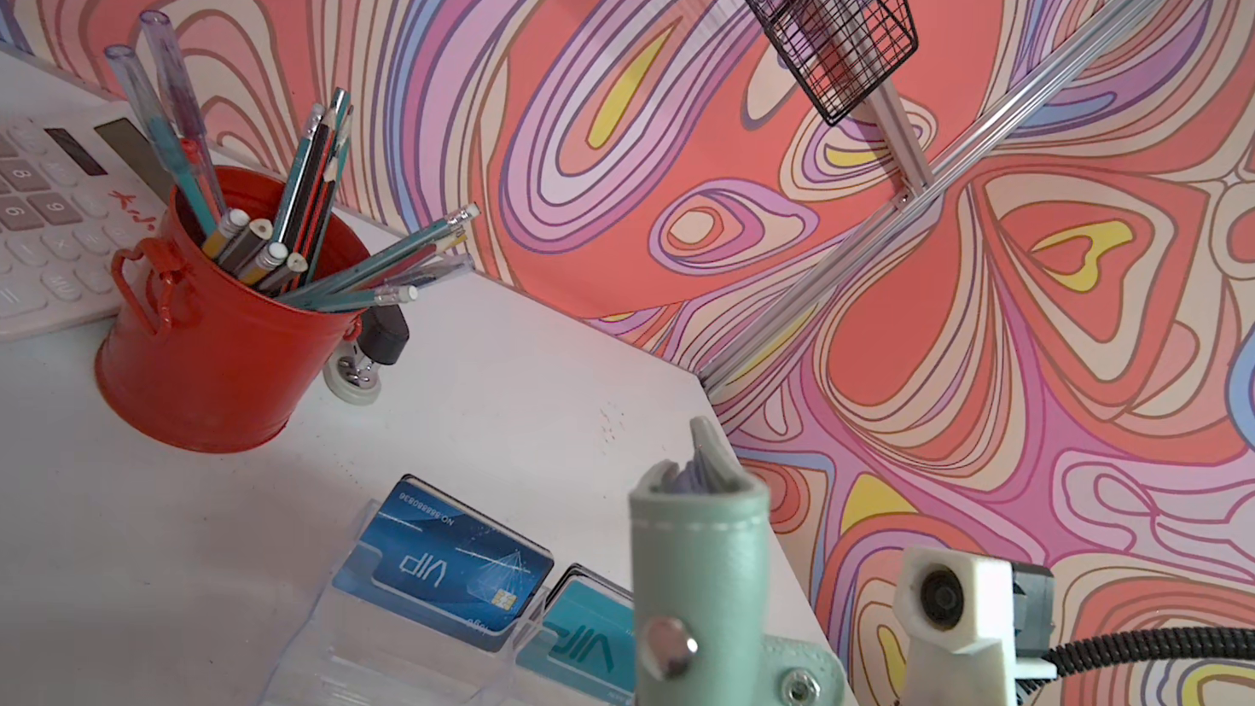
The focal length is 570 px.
1. In standard image pixel coordinates, would the check x(the blue credit card at (444, 568)) > x(the calculator) pass?
yes
2. To push the calculator away from the blue credit card at (444, 568), should I put my hand on the left or right side of the calculator, as seen from the camera?
right
3. In a y-up frame laid over the photo, is the y component of the offset vector from the blue credit card at (444, 568) toward the calculator positive or negative?
positive
